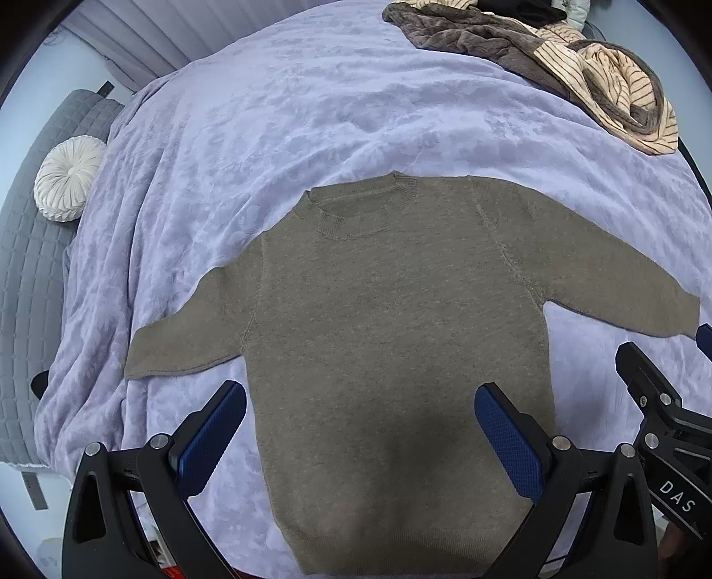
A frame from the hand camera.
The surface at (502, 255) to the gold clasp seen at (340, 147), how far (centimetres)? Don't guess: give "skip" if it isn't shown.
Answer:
skip
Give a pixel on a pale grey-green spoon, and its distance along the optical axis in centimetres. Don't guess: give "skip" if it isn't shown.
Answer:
skip
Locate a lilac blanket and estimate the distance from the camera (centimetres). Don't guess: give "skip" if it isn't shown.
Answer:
(267, 116), 47.5 cm
